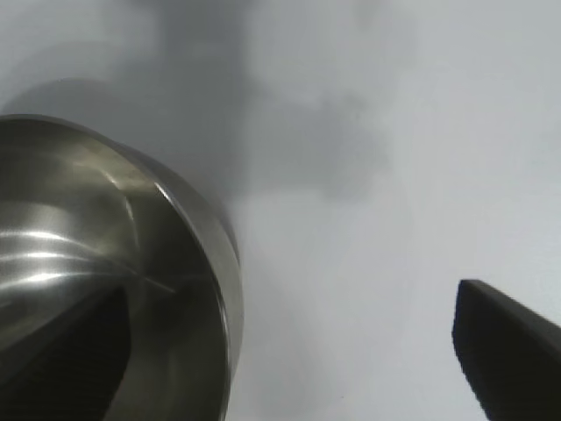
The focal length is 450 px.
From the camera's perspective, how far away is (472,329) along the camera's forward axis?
4.41 inches

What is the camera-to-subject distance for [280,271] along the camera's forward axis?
27.5 centimetres

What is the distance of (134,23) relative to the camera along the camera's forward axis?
29.1 cm

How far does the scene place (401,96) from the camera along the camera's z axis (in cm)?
25.4

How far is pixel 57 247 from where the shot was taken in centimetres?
30.2

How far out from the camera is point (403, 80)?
25.3cm

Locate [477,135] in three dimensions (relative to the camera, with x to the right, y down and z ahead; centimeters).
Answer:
(10.5, -3.5, 24.5)

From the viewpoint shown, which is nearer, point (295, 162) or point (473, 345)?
point (473, 345)

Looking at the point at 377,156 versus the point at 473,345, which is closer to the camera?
the point at 473,345

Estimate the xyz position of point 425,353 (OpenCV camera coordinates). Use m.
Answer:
(0.081, 0.087, 0.257)

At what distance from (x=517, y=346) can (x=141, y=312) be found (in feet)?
0.815

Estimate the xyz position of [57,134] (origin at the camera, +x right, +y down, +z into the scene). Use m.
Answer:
(-0.115, -0.034, 0.230)

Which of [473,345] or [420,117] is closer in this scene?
[473,345]

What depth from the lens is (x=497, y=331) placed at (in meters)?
0.101

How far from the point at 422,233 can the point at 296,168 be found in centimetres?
8.2

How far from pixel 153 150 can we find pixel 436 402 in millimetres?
228

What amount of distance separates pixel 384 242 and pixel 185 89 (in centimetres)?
15.5

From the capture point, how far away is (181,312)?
286mm

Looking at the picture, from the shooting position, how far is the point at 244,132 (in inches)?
10.88

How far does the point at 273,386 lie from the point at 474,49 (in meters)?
0.227

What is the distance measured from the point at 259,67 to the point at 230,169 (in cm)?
6.4
